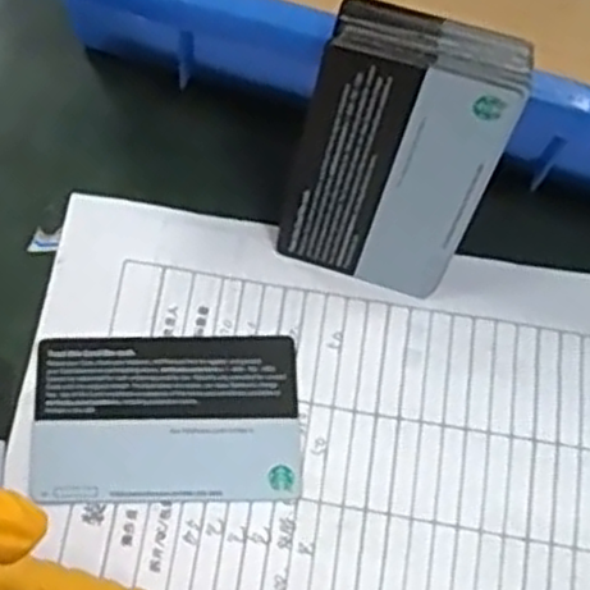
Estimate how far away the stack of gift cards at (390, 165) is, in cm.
27.3
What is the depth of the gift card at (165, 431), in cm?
28.8
